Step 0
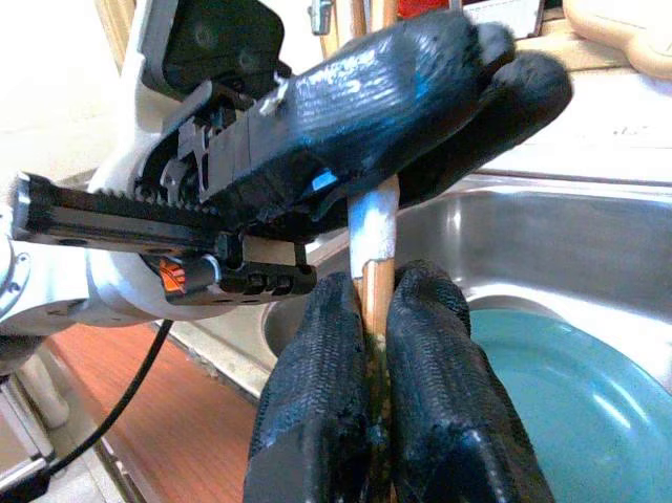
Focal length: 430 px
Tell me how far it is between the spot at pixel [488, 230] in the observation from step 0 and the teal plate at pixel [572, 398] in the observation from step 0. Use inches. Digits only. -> 8.9
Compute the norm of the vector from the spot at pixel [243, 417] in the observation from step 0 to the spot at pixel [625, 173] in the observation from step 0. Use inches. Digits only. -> 17.9
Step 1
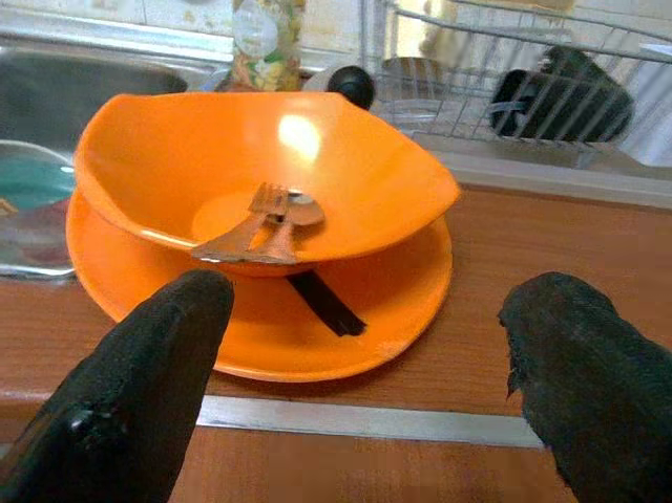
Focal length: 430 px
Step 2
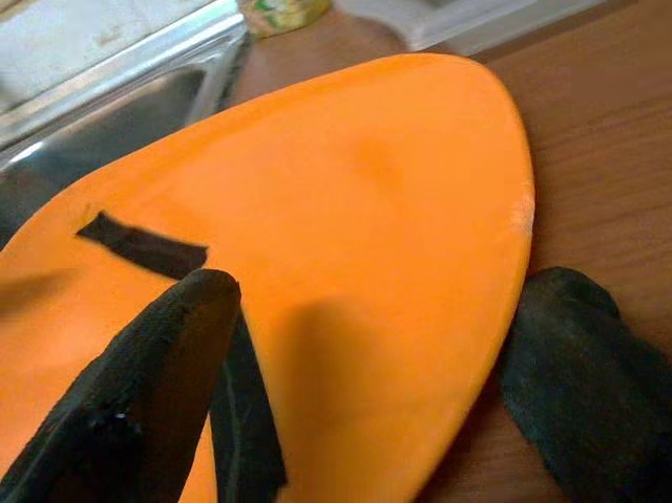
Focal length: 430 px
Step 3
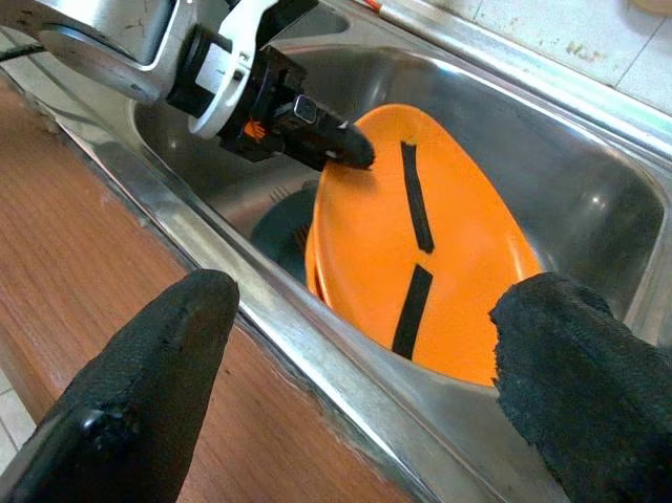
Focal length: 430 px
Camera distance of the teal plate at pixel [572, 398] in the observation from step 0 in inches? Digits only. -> 13.6
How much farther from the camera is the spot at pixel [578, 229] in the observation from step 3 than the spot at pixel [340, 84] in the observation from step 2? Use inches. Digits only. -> 8.3
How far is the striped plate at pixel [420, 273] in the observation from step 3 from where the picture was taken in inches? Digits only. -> 12.1
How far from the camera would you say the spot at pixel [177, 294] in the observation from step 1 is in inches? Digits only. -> 3.2
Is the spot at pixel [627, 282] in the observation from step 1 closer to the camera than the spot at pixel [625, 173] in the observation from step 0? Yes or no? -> Yes
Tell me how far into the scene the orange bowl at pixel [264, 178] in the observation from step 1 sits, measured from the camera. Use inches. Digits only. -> 11.9
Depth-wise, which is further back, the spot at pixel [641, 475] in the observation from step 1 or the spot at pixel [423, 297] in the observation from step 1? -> spot at pixel [423, 297] in the observation from step 1
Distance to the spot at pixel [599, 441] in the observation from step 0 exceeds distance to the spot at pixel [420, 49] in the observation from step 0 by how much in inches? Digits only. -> 9.9
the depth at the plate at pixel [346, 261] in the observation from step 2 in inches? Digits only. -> 4.9
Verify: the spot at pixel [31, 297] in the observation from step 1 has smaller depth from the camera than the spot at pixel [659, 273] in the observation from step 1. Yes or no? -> Yes
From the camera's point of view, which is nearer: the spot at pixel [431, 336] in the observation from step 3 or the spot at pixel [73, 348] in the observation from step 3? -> spot at pixel [73, 348] in the observation from step 3
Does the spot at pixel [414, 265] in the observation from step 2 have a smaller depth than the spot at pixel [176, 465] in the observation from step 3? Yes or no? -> No
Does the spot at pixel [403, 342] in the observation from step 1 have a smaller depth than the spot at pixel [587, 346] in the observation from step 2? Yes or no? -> No
